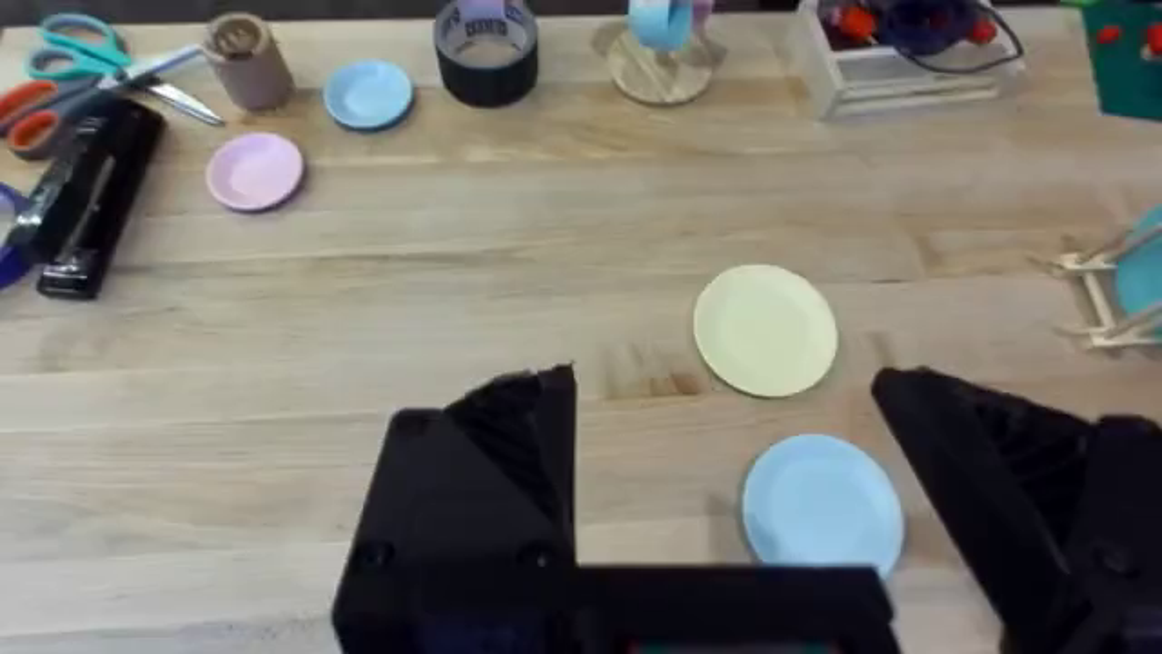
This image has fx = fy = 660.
So how far is the black stapler at column 89, row 191 from the sky-blue plate at column 823, row 509, in m?
About 0.615 metres apart.
Would a 0.079 metres slot accommodate the cream-yellow plate at column 763, row 327 widthwise?
No
Of the tape roll at column 487, row 44 and the sky-blue plate at column 823, row 509, which sits deeper in the scene?
The tape roll, I'd say.
